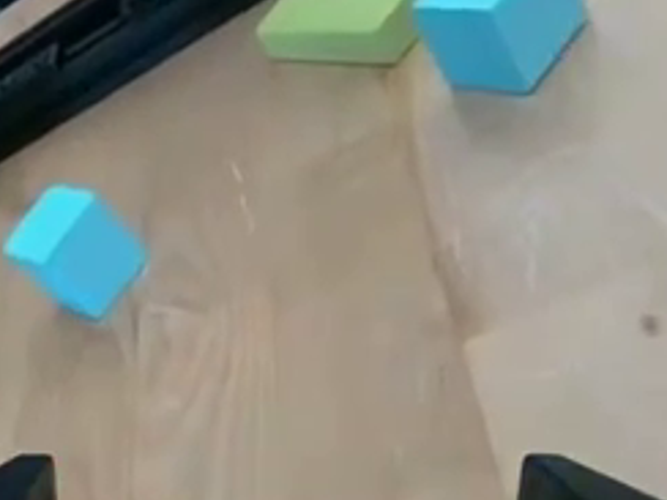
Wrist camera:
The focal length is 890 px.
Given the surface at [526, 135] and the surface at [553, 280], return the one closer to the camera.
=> The surface at [553, 280] is nearer.
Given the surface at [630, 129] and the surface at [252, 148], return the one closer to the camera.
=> The surface at [630, 129] is nearer.
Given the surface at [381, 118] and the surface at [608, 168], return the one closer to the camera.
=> The surface at [608, 168] is nearer.
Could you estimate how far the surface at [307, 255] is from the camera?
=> Estimated at 254 millimeters.
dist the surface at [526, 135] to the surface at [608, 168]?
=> It comes to 28 millimeters.
